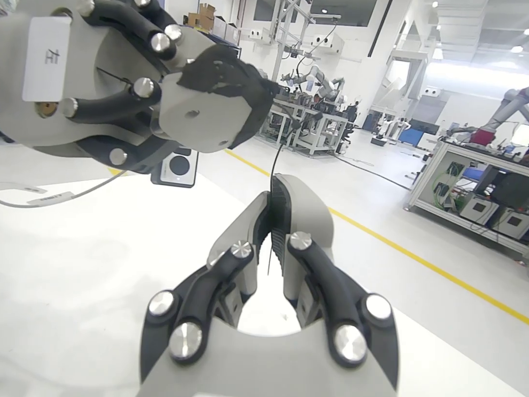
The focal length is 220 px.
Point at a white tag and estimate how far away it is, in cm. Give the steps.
Position in the image: (50, 34)
Edges: (42, 101), (50, 17)
Apparent size = √((50 − 42)² + (101 − 17)²) = 84 px
Physical size ≈ 4.0 cm
Depth = focal length × physical size / apparent size = 220 × 4.0 / 84 = 10.5 cm
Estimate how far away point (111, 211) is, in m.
0.440
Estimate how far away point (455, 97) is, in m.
5.186
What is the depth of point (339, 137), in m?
4.275
